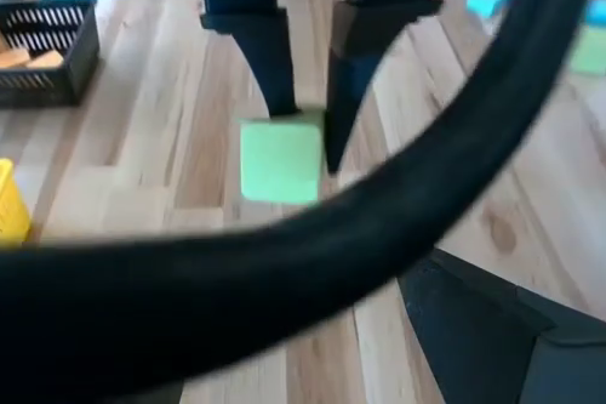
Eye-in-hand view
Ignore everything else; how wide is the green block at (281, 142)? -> about 27 mm
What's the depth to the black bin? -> about 391 mm
